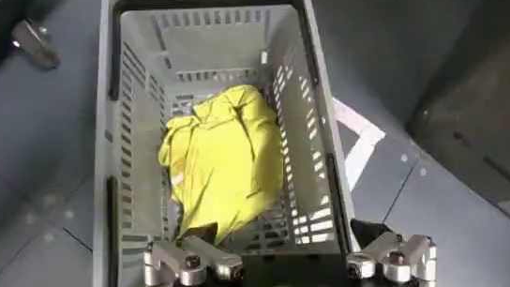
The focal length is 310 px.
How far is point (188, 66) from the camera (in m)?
0.588
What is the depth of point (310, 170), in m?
0.472
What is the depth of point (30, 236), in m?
0.558
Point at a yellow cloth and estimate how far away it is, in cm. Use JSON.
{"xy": [247, 166], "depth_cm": 55.5}
